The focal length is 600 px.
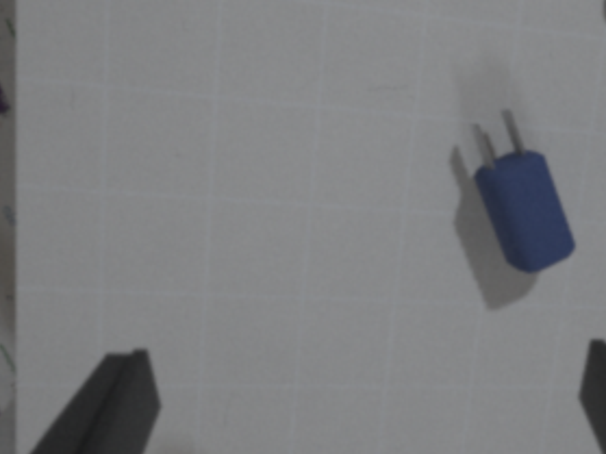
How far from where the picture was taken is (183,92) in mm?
212

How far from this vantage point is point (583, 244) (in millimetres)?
235

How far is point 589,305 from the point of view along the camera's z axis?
24.1cm

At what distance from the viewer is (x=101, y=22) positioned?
205 millimetres

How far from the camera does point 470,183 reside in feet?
0.741

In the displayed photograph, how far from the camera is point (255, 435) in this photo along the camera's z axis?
9.52 inches

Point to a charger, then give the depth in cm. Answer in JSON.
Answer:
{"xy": [522, 203], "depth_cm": 20.3}

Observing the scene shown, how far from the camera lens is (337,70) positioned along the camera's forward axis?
0.700 feet
